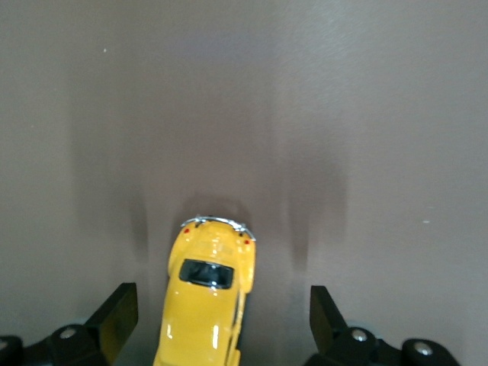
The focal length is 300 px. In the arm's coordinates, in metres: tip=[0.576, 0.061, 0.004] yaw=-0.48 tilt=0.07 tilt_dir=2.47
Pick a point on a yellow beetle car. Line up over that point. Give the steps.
Yellow beetle car: at (212, 257)
Where the gripper would land: (226, 291)
Gap right in the picture ≈ -0.004 m
Gap up in the picture ≈ 0.027 m
Picture right, in the arm's axes = (cos(yaw), sin(yaw)) = (cos(-0.48), sin(-0.48)) = (0.887, -0.462)
Picture up, in the arm's axes = (-sin(yaw), cos(yaw)) = (0.462, 0.887)
Move = gap right × picture right + gap up × picture up = -0.004 × (0.887, -0.462) + 0.027 × (0.462, 0.887) = (0.009, 0.026) m
Target = tip + move = (0.576, 0.061) + (0.009, 0.026) = (0.585, 0.087) m
Distance to move = √(0.009² + 0.026²) = 0.028 m
Lined up already (within 0.02 m)? 0.028 ≥ 0.02, so no
